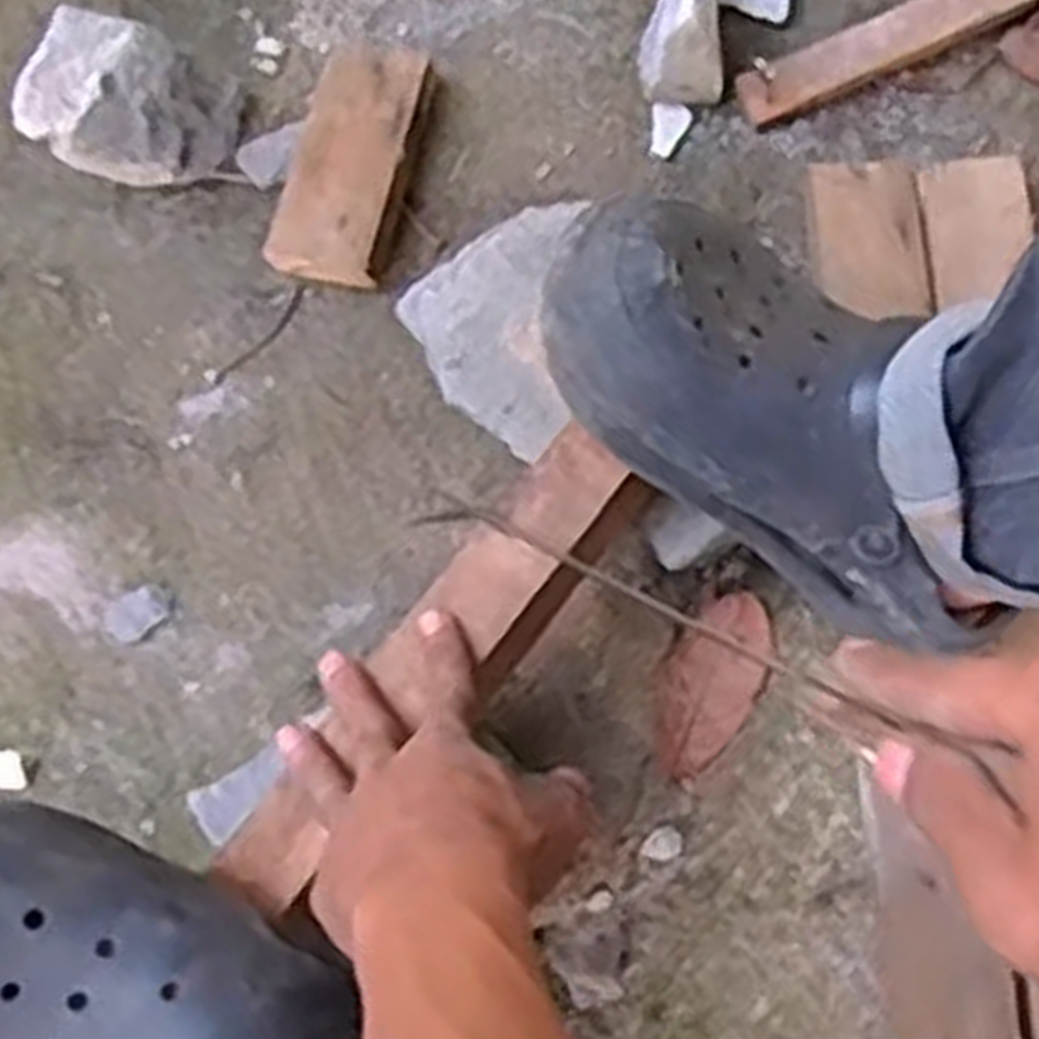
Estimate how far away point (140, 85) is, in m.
0.74
